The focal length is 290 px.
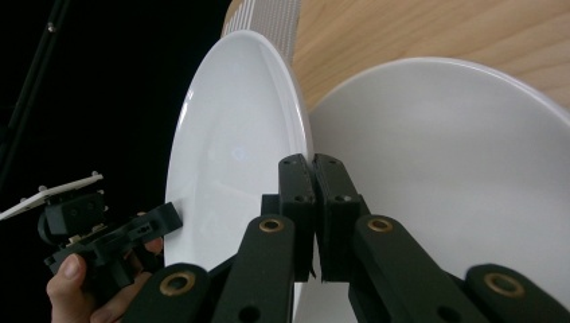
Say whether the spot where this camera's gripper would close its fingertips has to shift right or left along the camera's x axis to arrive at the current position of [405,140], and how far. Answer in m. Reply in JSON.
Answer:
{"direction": "right", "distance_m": 0.053}

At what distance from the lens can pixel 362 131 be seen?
0.170 metres

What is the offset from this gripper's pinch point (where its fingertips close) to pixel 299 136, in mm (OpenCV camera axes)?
(-3, -16, 0)

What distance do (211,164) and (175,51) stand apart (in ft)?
3.702

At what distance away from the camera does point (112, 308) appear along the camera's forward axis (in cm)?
24.9

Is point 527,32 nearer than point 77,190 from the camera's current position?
Yes

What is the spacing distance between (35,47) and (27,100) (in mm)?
193

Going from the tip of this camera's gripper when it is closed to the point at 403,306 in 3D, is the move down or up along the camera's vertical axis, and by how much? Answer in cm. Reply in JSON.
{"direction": "down", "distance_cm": 1.7}

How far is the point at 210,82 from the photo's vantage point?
0.739ft

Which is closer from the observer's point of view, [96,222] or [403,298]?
[403,298]

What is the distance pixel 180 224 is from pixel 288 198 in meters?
0.189

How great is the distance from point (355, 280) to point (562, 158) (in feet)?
0.264

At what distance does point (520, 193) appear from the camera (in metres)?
0.108

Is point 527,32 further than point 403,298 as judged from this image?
Yes

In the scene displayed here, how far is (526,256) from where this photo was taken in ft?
0.339

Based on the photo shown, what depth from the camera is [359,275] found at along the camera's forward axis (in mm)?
71

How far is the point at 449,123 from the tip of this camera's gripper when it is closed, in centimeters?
7.0

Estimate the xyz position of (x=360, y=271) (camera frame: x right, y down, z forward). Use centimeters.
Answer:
(1.9, 2.7, 7.1)

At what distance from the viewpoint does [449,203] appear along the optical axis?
0.432 ft

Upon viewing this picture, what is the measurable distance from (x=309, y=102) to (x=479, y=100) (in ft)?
0.502

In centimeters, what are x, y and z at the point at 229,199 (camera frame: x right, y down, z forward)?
(-3.8, 2.7, 20.1)

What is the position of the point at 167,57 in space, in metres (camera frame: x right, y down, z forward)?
(-0.473, -0.419, 1.175)

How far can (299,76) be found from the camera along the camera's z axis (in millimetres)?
283

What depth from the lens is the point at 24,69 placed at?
1013 mm

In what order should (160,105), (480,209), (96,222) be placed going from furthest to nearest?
(160,105) > (96,222) > (480,209)

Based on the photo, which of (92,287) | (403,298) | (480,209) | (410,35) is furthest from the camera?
(92,287)
